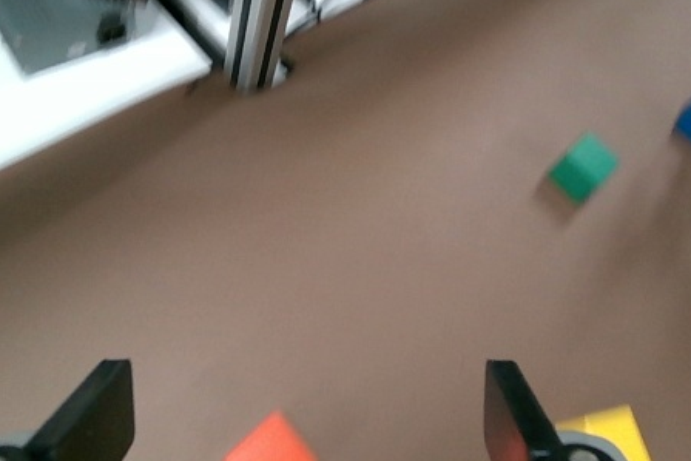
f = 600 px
> Someone sees this photo reflected in a mirror. Which half, right or left, should they look at to find the green cube seen at [588, 162]?
left
> Would taping a card over the left half of the image leave the green cube seen at [588, 162] mostly uncovered?
yes
